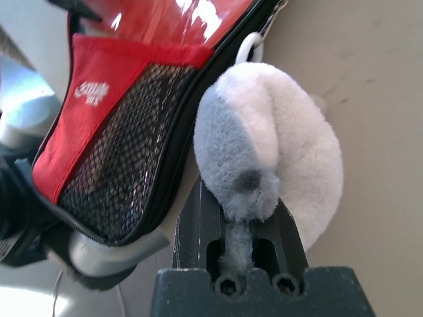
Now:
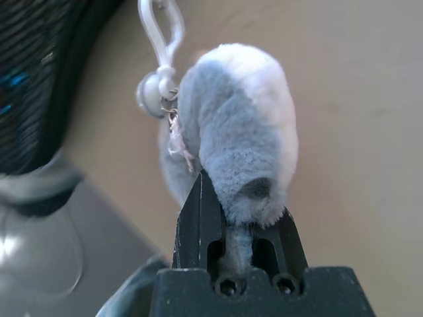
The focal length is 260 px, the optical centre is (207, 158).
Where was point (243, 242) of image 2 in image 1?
moved
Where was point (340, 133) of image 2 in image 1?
out of view
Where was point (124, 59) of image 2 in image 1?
hidden
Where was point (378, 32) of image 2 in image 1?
out of view
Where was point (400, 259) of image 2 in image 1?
out of view
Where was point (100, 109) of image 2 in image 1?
hidden
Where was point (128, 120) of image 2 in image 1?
hidden
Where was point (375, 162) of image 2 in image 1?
out of view
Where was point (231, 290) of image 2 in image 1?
on the gripper
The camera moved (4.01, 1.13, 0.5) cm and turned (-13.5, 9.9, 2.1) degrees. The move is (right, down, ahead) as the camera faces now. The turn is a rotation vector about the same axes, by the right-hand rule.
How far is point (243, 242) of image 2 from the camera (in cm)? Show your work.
Match in image 1: it moved, so can't triangulate
Estimated depth ≈ 8.3 cm
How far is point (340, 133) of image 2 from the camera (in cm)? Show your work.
Match in image 1: out of view, so can't triangulate
Estimated depth ≈ 12.2 cm
